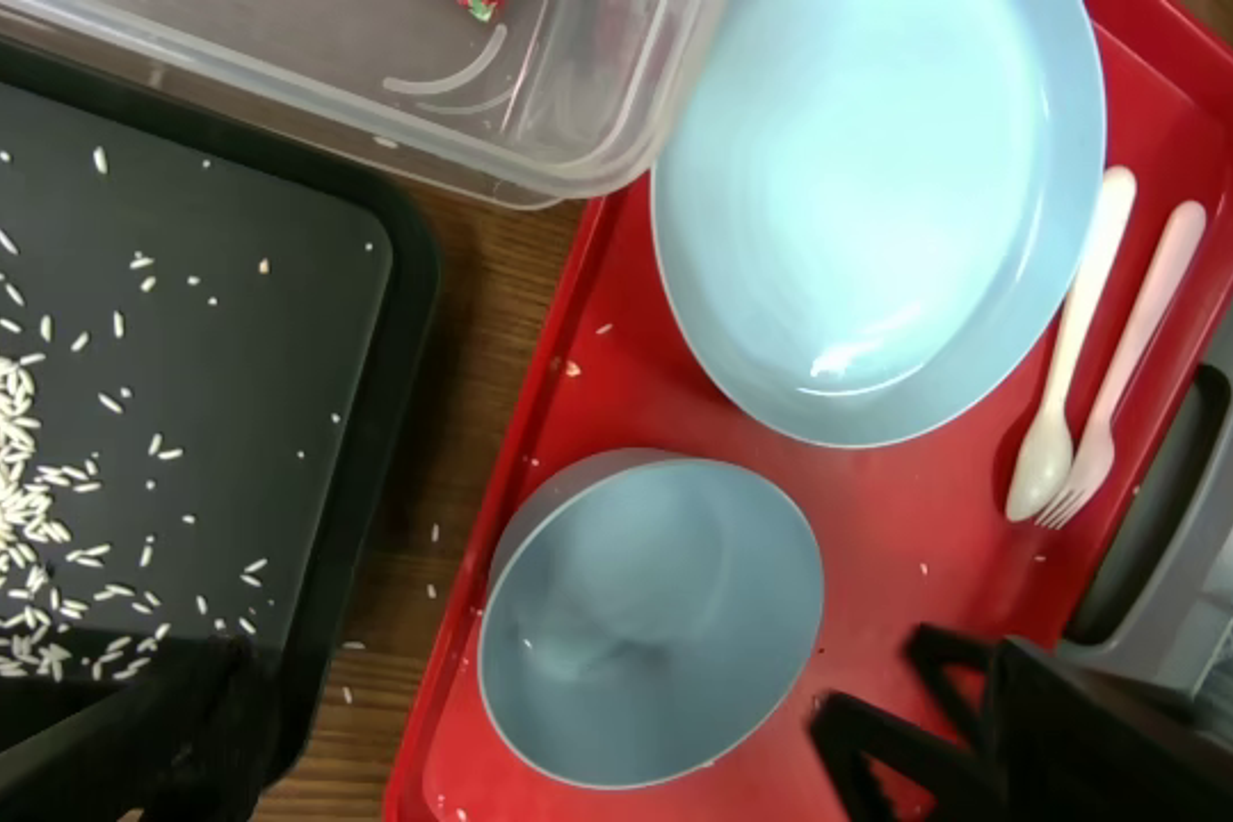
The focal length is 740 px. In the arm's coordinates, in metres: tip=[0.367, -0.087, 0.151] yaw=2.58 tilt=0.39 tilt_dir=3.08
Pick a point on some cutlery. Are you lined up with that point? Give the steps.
Cutlery: pixel (1074, 325)
Going straight down, the gripper lands at: (457, 388)
Error right in the image ≈ 0.262 m
Error up in the image ≈ 0.011 m
Image right, in the arm's axes = (cos(yaw), sin(yaw)) = (cos(2.58), sin(2.58)) = (-0.846, 0.533)
Image up, in the arm's axes = (-sin(yaw), cos(yaw)) = (-0.533, -0.846)
Move = error right × image right + error up × image up = 0.262 × (-0.846, 0.533) + 0.011 × (-0.533, -0.846) = (-0.228, 0.130) m
Goal = tip + move = (0.367, -0.087) + (-0.228, 0.130) = (0.139, 0.043) m
Length of the move = √((-0.228)² + 0.130²) = 0.262 m
Lined up (within 0.02 m)? 0.262 ≥ 0.02, so no
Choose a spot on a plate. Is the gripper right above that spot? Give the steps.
Plate: pixel (880, 206)
Going straight down, the gripper lands at: (457, 388)
Error right in the image ≈ 0.156 m
Error up in the image ≈ 0.059 m
Image right, in the arm's axes = (cos(yaw), sin(yaw)) = (cos(2.58), sin(2.58)) = (-0.846, 0.533)
Image up, in the arm's axes = (-sin(yaw), cos(yaw)) = (-0.533, -0.846)
Move = error right × image right + error up × image up = 0.156 × (-0.846, 0.533) + 0.059 × (-0.533, -0.846) = (-0.163, 0.033) m
Goal = tip + move = (0.367, -0.087) + (-0.163, 0.033) = (0.204, -0.054) m
Length of the move = √((-0.163)² + 0.033²) = 0.166 m
Lined up (within 0.02 m)? 0.166 ≥ 0.02, so no
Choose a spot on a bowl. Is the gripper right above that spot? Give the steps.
Bowl: pixel (651, 629)
Going straight down, the gripper lands at: (457, 388)
Error right in the image ≈ 0.070 m
Error up in the image ≈ -0.102 m
Image right, in the arm's axes = (cos(yaw), sin(yaw)) = (cos(2.58), sin(2.58)) = (-0.846, 0.533)
Image up, in the arm's axes = (-sin(yaw), cos(yaw)) = (-0.533, -0.846)
Move = error right × image right + error up × image up = 0.070 × (-0.846, 0.533) + (-0.102) × (-0.533, -0.846) = (-0.005, 0.124) m
Goal = tip + move = (0.367, -0.087) + (-0.005, 0.124) = (0.362, 0.037) m
Length of the move = √((-0.005)² + 0.124²) = 0.124 m
Lined up (within 0.02 m)? 0.124 ≥ 0.02, so no
